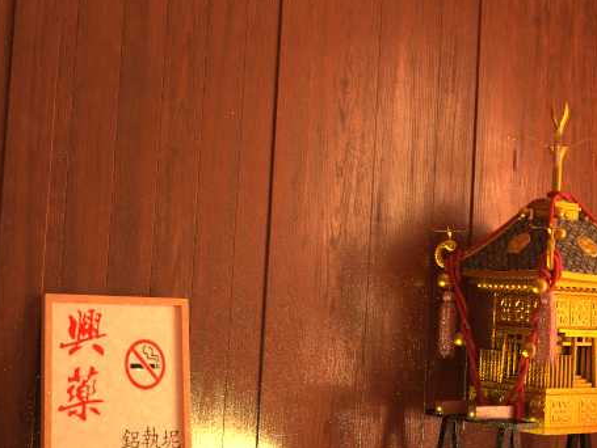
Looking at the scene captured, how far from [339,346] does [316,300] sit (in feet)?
0.57

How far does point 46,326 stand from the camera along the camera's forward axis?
3257 mm

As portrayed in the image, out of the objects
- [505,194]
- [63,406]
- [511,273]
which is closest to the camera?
[63,406]

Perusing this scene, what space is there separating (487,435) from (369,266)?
788 millimetres

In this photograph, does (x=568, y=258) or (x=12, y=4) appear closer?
(x=12, y=4)

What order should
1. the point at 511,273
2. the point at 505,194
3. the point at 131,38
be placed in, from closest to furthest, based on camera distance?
the point at 131,38
the point at 511,273
the point at 505,194

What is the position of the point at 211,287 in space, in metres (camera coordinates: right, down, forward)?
(-0.25, 0.19, 3.57)

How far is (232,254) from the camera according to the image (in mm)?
3603

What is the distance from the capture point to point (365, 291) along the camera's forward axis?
3.85 metres

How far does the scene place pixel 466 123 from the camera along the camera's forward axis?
13.4ft

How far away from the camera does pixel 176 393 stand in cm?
337

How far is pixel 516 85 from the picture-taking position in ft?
13.8

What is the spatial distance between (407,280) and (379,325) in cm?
19

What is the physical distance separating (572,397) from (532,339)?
25cm

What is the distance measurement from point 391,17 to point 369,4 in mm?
97

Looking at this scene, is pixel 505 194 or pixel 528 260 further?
pixel 505 194

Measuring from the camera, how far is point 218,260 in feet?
11.7

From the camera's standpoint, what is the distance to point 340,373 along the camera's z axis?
12.4ft

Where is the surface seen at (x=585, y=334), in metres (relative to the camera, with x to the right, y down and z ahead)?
(0.94, 0.36, 3.71)

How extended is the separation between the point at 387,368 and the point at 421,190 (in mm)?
620

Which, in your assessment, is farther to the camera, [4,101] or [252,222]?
[252,222]

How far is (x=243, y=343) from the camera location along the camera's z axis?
361 centimetres

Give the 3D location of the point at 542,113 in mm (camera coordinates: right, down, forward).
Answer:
(910, -417, 4275)
